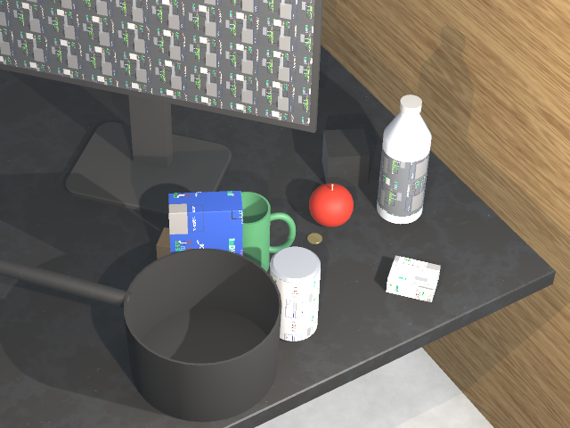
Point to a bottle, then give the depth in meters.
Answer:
[404, 164], 1.966 meters

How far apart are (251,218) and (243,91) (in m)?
0.18

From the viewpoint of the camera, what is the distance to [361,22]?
8.445 ft

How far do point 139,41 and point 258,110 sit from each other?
19.1 cm

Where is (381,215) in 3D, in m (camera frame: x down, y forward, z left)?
(0.002, 2.055, -0.142)

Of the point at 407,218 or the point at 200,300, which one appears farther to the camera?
the point at 407,218

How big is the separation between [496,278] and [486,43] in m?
0.46

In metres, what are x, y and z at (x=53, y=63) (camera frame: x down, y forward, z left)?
(-0.216, 2.014, 0.333)

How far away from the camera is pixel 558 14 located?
81.06 inches

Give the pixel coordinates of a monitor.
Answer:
(164, 69)

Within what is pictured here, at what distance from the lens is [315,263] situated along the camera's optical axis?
1815 millimetres

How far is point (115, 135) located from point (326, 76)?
0.37 metres

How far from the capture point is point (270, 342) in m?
1.74

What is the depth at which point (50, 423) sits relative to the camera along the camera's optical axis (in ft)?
5.81

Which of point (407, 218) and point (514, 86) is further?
point (514, 86)

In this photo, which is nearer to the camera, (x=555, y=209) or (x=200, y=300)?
(x=200, y=300)

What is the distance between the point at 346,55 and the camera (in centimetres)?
267.0

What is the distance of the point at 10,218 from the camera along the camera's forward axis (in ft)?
6.68

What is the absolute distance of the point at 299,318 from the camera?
1.84 metres
